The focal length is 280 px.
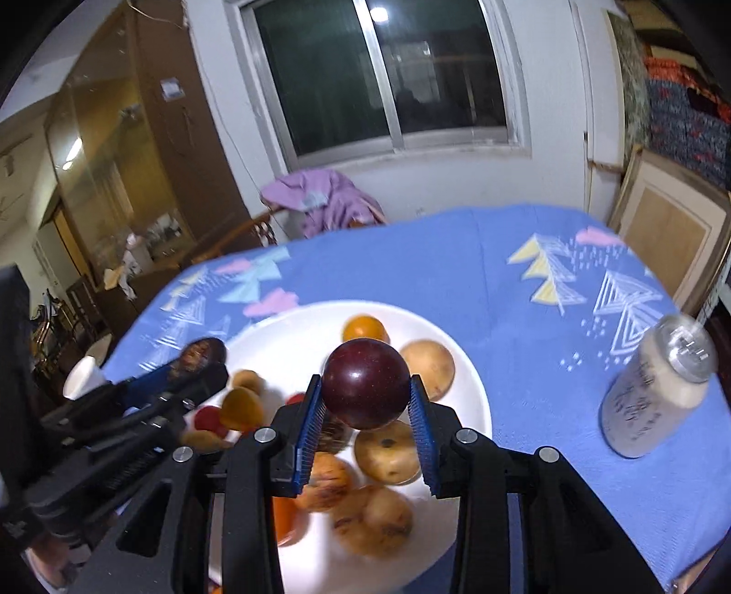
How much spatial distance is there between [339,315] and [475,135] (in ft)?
3.94

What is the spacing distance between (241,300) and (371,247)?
8.08 inches

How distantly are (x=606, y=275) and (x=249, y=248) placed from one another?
50.00 inches

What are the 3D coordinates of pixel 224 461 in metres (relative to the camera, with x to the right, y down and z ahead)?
(-0.042, 0.044, 0.067)

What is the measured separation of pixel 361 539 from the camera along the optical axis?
0.351ft

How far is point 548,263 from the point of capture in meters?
0.28

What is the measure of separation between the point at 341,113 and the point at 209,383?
53.21 inches

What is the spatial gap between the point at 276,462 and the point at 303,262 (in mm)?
369

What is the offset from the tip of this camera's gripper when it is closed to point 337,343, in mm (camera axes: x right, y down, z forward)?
(-29, -7, 133)

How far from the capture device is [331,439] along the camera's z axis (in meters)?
0.17

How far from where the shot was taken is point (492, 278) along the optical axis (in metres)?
0.30

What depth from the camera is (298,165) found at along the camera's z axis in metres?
1.27

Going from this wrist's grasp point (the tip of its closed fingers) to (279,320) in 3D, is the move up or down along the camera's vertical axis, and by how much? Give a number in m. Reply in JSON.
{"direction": "up", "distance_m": 0.028}

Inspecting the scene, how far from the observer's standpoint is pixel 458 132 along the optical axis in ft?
3.36

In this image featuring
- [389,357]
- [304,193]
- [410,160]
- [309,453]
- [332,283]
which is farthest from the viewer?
[410,160]

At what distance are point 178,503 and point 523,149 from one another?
4.462ft

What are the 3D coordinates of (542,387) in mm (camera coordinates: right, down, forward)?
(139, 60, 186)

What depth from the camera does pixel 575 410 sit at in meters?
0.16

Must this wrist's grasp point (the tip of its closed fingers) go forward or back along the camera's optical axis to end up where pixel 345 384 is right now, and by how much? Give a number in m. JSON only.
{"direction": "back", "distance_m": 0.019}

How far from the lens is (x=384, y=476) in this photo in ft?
0.46

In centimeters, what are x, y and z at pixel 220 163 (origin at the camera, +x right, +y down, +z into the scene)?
(-71.0, -71.5, 108.6)

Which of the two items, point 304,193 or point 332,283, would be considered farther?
point 304,193

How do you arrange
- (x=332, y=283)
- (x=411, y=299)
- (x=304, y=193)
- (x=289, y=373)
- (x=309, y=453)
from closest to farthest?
(x=309, y=453) → (x=289, y=373) → (x=411, y=299) → (x=332, y=283) → (x=304, y=193)

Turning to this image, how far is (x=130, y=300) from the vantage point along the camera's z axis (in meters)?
1.06

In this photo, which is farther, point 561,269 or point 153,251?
point 153,251

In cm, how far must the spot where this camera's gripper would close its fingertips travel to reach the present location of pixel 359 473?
7.8

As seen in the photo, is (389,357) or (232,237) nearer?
(389,357)
